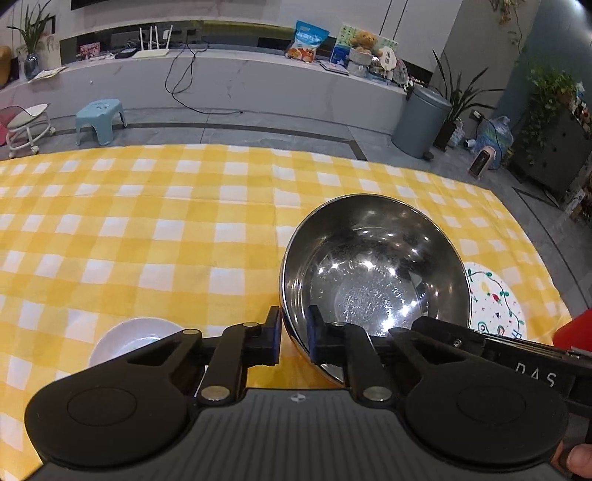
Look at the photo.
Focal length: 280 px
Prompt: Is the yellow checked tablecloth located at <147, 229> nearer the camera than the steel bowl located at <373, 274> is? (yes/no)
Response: no

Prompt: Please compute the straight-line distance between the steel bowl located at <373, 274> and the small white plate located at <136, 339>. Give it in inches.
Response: 7.2 in

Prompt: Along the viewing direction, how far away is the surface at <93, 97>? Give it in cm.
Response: 105.1 cm

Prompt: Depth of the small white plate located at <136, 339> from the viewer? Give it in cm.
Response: 17.8 cm

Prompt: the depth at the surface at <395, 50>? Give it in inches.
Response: 52.5 in

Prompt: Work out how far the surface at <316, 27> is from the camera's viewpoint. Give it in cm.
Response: 120.1 cm

